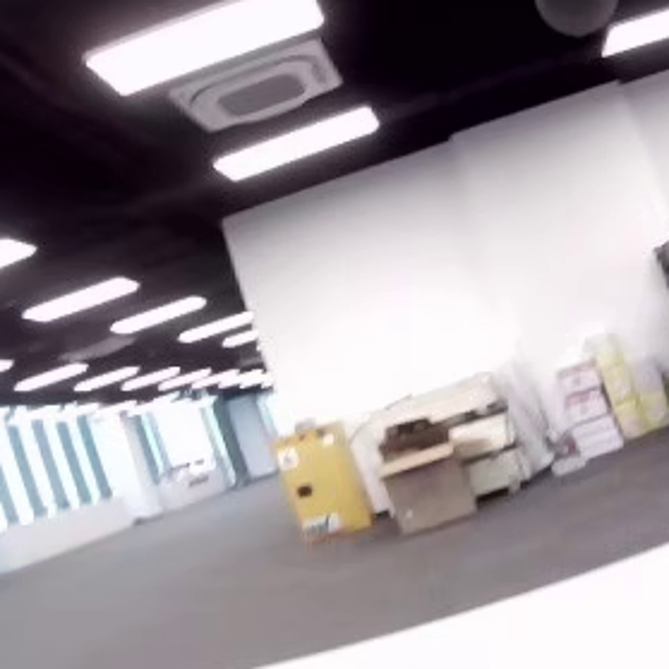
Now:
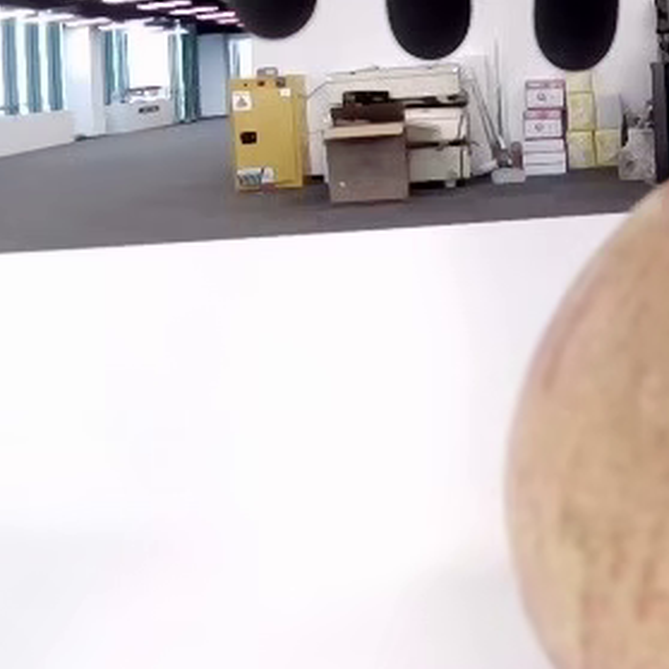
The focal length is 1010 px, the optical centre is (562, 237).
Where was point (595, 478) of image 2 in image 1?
out of view
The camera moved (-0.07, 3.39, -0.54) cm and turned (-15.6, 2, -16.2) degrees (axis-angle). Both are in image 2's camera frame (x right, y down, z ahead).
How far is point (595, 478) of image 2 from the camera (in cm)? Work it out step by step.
Match in image 1: out of view, so can't triangulate
Depth by eye ≈ 8.5 cm
